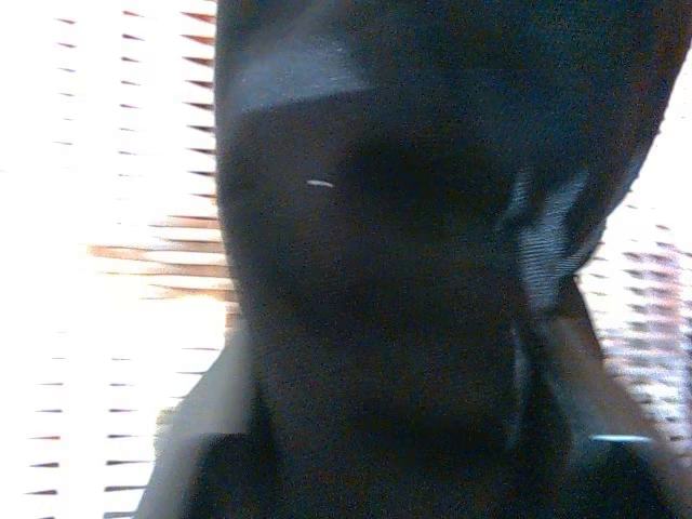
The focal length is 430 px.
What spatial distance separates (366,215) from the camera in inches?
2.73
